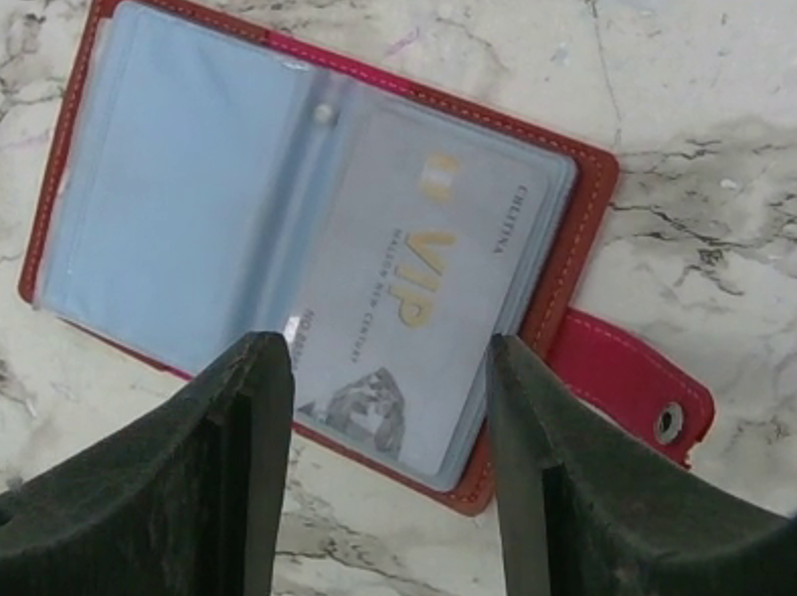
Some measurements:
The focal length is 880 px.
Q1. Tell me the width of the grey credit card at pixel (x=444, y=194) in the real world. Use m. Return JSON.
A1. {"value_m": 0.057}

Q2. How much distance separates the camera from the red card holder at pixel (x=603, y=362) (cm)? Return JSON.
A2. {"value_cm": 22.5}

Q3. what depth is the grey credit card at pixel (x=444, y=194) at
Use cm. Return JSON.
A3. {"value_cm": 22.2}

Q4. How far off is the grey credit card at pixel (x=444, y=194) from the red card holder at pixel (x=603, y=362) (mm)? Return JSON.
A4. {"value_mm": 59}

